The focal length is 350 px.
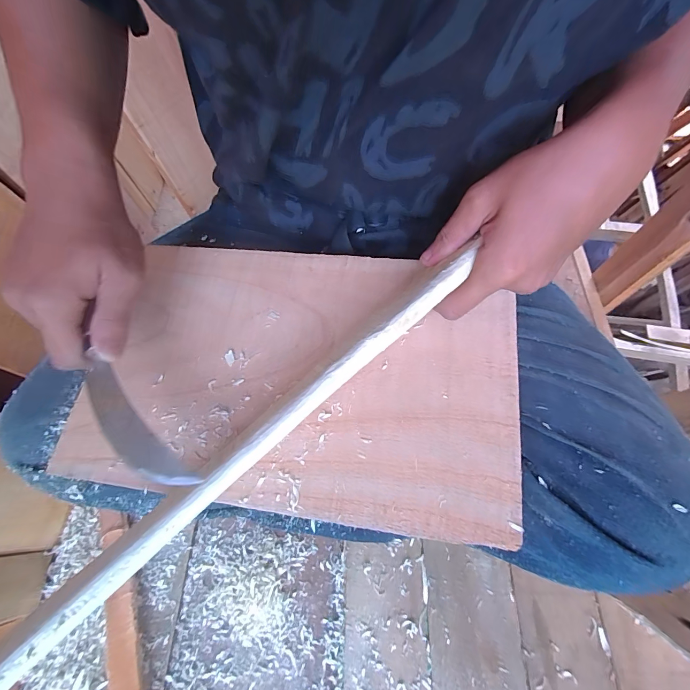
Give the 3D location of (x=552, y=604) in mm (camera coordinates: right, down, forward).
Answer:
(219, 274, 371)

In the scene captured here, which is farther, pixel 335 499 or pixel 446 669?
pixel 446 669

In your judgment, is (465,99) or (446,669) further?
(446,669)

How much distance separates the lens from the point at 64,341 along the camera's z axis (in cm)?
21.7

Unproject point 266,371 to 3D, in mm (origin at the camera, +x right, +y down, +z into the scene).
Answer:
(-60, 20, 267)

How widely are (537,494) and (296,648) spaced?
31.4cm

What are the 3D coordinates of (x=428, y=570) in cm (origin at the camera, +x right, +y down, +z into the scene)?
(9.3, 25.0, 38.9)

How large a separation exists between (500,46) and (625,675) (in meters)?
0.533

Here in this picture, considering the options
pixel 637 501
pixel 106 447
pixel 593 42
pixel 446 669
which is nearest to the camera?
pixel 593 42

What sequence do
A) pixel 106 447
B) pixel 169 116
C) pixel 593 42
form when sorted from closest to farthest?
pixel 593 42, pixel 106 447, pixel 169 116

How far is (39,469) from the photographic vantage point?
286 mm

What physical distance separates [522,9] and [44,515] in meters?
0.597

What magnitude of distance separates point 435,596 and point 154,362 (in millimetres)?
371

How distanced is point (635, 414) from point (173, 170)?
628 mm

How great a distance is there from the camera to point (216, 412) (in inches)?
10.12

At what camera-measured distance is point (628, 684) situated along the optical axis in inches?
13.21

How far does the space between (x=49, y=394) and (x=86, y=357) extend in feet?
0.370

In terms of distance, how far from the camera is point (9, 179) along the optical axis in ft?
1.194

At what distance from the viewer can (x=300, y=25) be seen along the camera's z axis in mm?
173

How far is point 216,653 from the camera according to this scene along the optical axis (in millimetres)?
367

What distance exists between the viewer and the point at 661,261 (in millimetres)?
427

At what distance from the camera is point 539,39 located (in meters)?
0.175
